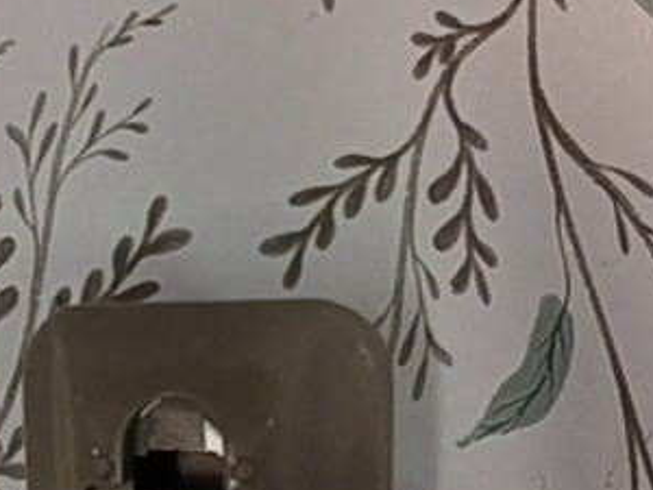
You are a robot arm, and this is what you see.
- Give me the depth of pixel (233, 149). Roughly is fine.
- 0.11 m
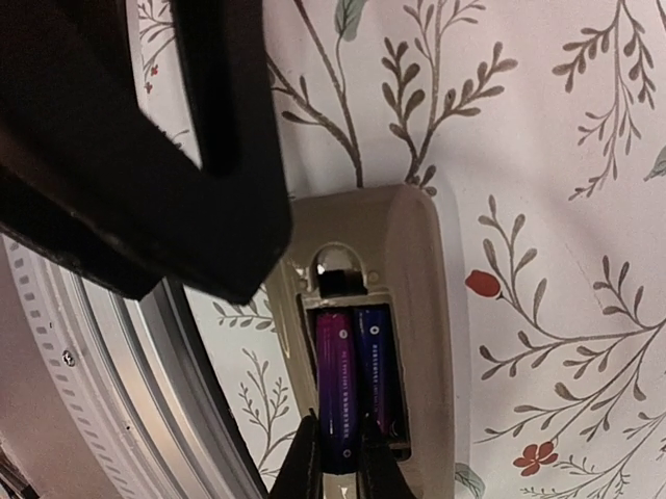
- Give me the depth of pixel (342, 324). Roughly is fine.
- 0.09 m
